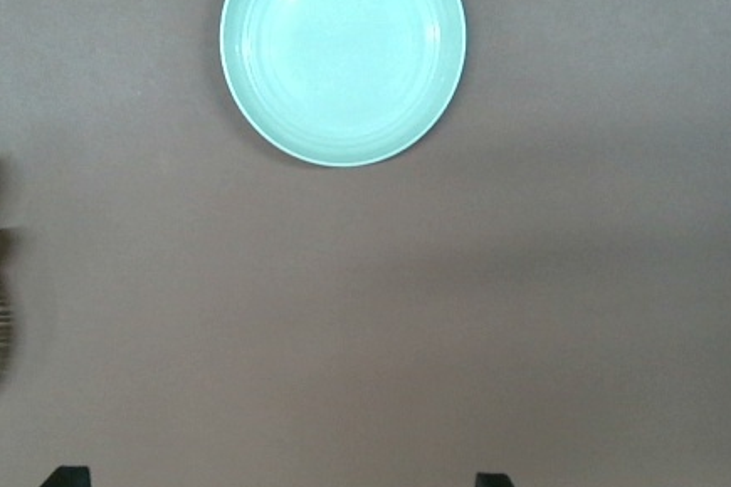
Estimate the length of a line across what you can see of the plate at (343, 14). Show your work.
Real size ≈ 19.7 cm
Edge pixels: (220, 36), (464, 36)
Size in pixels = 464 - 220 = 244 px
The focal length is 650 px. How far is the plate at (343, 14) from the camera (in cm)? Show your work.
Depth = focal length · real size / size in pixels = 650 · 19.7 / 244 = 52.5 cm
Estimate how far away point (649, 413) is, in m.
0.64
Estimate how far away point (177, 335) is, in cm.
60.0
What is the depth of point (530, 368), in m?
0.62
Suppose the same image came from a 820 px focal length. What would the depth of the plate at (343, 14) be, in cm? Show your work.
Depth = focal length · real size / size in pixels = 820 · 19.7 / 244 = 66.2 cm
